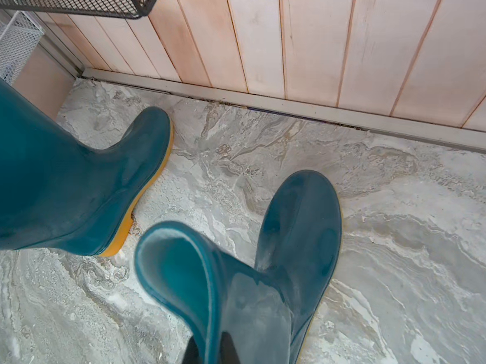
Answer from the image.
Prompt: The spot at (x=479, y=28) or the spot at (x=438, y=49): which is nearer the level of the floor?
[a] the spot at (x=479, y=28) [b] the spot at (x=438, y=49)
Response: [b] the spot at (x=438, y=49)

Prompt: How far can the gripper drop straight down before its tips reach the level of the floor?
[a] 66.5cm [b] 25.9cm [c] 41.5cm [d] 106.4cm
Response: [b] 25.9cm

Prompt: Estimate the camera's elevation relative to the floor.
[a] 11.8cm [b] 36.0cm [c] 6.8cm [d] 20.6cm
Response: [b] 36.0cm

